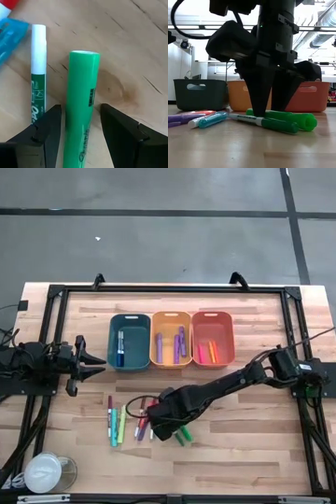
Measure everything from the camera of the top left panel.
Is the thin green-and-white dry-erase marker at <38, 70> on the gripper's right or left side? Left
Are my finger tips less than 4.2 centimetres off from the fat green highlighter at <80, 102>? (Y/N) Y
